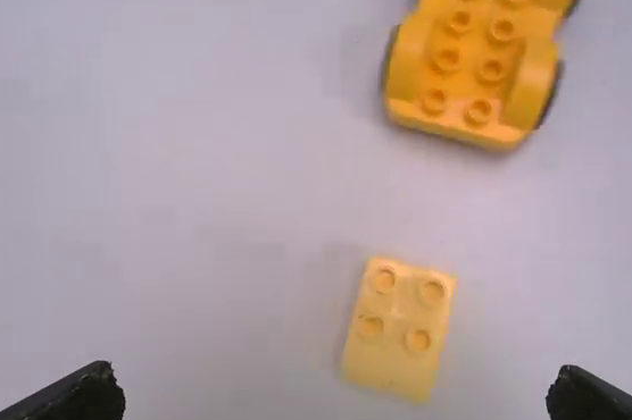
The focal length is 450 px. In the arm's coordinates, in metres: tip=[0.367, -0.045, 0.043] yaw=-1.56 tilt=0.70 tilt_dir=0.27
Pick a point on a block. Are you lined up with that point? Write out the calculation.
Block: pixel (398, 328)
Spot straight below the gripper: (370, 365)
Offset right in the picture ≈ 0.009 m
Offset up in the picture ≈ 0.013 m
Picture right, in the arm's axes = (cos(yaw), sin(yaw)) = (cos(-1.56), sin(-1.56)) = (0.011, -1.000)
Picture up, in the arm's axes = (-sin(yaw), cos(yaw)) = (1.000, 0.011)
Move = offset right × picture right + offset up × picture up = 0.009 × (0.011, -1.000) + 0.013 × (1.000, 0.011) = (0.013, -0.009) m
Goal = tip + move = (0.367, -0.045) + (0.013, -0.009) = (0.380, -0.054) m
Length of the move = √(0.013² + (-0.009)²) = 0.016 m
Lined up (within 0.02 m)? 0.016 < 0.02, so yes
